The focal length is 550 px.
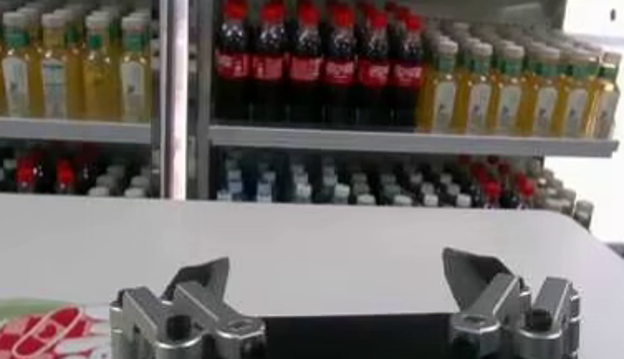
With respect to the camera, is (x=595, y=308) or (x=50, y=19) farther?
(x=50, y=19)

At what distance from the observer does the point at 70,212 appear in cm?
53.2

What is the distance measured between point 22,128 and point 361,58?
2.174ft

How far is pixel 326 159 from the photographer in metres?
1.324

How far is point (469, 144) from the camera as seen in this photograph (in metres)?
1.131

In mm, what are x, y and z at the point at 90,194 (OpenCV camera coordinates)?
(-446, 29, 1119)

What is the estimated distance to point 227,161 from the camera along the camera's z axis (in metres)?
1.307

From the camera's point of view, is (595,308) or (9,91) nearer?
(595,308)

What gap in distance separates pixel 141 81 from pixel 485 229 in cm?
74.2

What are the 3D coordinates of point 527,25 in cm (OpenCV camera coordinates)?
(58.0, -41.5, 143.8)

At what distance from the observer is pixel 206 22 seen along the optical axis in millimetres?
1001

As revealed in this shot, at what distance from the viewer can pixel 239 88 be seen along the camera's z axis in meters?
1.081

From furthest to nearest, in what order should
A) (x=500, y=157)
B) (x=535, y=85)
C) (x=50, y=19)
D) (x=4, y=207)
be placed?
(x=500, y=157) > (x=535, y=85) > (x=50, y=19) > (x=4, y=207)

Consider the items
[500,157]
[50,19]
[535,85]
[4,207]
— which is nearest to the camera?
[4,207]

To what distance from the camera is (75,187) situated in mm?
1114

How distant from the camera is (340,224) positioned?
0.555m

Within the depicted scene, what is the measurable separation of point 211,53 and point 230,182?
0.984ft

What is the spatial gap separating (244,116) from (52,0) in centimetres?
49.4

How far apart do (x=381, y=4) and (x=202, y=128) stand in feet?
1.969

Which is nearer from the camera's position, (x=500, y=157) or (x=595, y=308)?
(x=595, y=308)

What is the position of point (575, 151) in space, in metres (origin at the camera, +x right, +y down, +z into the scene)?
(0.571, -0.061, 1.168)

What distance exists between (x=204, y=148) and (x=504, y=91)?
0.622m

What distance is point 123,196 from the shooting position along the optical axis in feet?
3.829
